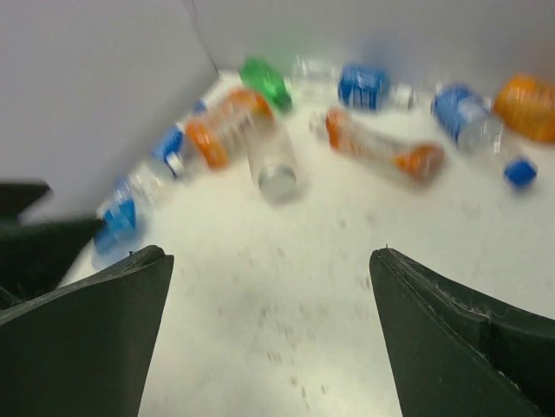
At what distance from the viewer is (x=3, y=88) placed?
571 millimetres

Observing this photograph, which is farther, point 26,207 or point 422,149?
point 422,149

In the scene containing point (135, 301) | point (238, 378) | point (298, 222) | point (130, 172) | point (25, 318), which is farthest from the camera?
point (130, 172)

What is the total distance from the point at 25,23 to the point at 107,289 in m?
0.66

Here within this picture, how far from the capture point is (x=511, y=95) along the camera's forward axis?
1.576ft

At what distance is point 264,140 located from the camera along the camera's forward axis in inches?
24.37

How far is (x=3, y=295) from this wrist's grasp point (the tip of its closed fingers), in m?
0.19

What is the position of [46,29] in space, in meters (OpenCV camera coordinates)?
(-0.370, -0.286, 0.594)

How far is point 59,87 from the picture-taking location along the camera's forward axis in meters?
0.63

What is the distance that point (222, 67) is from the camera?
0.86 m

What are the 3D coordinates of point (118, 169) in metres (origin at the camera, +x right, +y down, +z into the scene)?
(-0.324, -0.079, 0.763)

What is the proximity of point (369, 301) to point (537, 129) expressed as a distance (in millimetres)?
303

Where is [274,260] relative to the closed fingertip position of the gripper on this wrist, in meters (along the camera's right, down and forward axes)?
(-0.001, 0.052, 0.360)

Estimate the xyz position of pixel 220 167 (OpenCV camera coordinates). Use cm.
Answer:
(-9.9, -7.2, 65.7)

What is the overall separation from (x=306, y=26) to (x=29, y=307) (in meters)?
0.66

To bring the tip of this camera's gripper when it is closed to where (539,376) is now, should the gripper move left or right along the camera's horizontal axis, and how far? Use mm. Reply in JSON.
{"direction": "right", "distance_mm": 43}

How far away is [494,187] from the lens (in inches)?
18.46

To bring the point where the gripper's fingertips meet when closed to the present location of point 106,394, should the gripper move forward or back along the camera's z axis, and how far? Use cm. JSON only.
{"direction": "back", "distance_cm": 5.5}

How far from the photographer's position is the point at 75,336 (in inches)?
3.16

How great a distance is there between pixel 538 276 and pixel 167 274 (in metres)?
0.40

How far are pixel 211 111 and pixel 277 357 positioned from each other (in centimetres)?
43.1

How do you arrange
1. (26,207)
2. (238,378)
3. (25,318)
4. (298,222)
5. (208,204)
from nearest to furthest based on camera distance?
(25,318) < (26,207) < (238,378) < (298,222) < (208,204)

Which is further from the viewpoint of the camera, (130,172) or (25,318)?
(130,172)

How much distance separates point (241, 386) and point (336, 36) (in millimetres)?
542

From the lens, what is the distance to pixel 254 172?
22.15 inches

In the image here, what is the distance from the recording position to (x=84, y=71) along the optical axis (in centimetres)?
65.8
